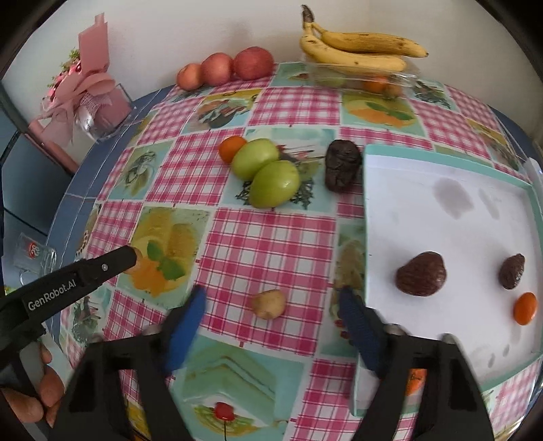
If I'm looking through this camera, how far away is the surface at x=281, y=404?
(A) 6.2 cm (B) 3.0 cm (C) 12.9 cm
C
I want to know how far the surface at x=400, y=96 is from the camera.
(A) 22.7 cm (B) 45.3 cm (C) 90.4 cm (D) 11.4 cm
A
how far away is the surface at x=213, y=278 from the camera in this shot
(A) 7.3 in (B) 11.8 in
A
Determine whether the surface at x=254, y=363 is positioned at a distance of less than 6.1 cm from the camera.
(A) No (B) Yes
A
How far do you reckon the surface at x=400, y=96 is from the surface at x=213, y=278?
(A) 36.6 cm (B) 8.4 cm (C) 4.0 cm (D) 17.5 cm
A
